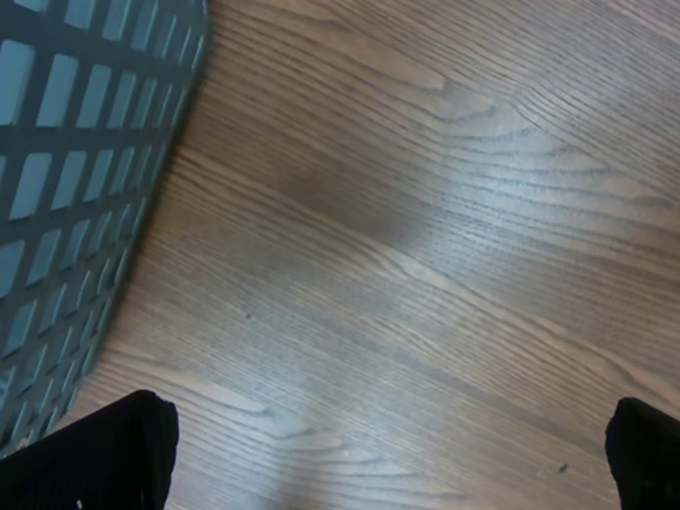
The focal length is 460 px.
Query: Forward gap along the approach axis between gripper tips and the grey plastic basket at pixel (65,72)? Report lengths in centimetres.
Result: 10.1 centimetres
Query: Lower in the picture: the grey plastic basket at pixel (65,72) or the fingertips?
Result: the fingertips
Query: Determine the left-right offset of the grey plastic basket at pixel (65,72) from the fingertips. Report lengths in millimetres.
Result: left 113 millimetres
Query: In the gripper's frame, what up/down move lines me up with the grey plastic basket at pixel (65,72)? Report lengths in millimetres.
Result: up 60 millimetres
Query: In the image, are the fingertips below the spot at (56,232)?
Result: yes
